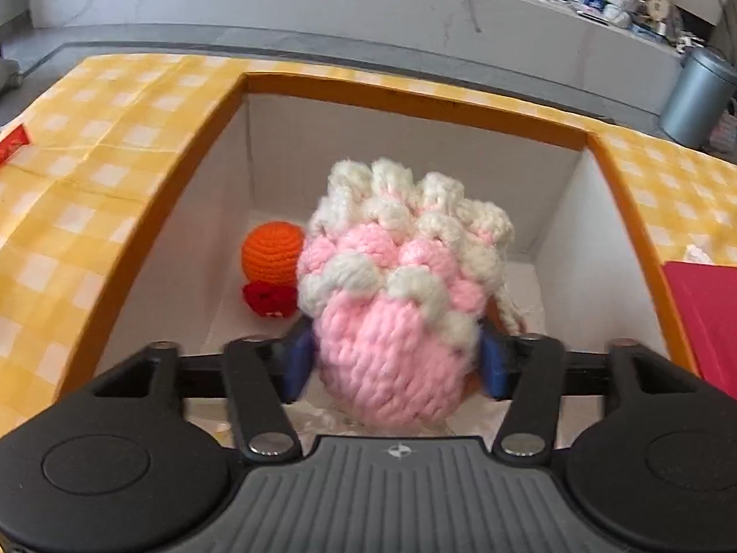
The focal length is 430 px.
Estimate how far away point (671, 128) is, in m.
1.464
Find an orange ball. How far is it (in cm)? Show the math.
Position in the image: (270, 251)
Edges: (267, 282), (275, 221)
Span in pixels = √((275 − 267)² + (282 − 221)²) = 62 px
Actual span ≈ 3.5 cm
Distance from the camera = focal length × actual span ÷ span in pixels = 430 × 3.5 ÷ 62 = 24.3 cm
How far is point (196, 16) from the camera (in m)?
1.436
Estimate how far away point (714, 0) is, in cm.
138.8
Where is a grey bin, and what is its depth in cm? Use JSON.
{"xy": [707, 83], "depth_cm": 126.4}
